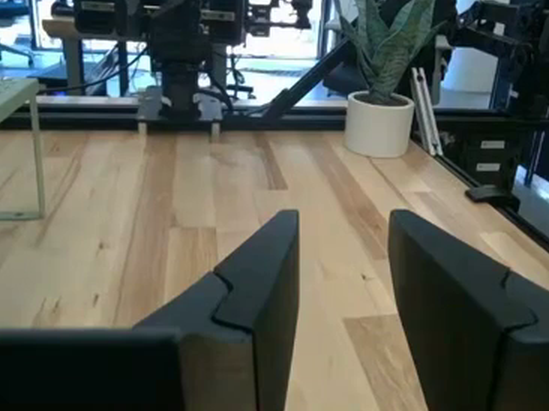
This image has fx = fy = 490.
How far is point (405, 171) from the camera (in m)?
0.649
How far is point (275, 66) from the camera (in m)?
4.025
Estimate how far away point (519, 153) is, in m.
0.871
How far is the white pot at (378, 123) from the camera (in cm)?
69.2
